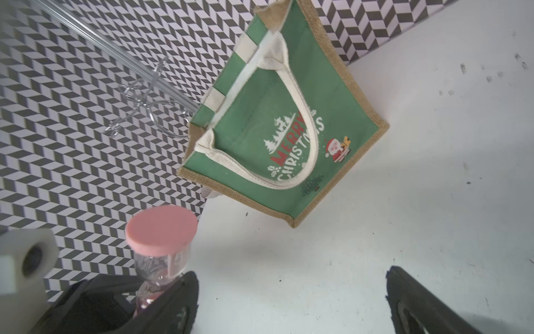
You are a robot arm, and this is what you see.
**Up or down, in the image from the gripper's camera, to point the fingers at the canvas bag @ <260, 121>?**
Up

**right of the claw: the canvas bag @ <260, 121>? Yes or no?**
No

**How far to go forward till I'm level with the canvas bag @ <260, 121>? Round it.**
7 in

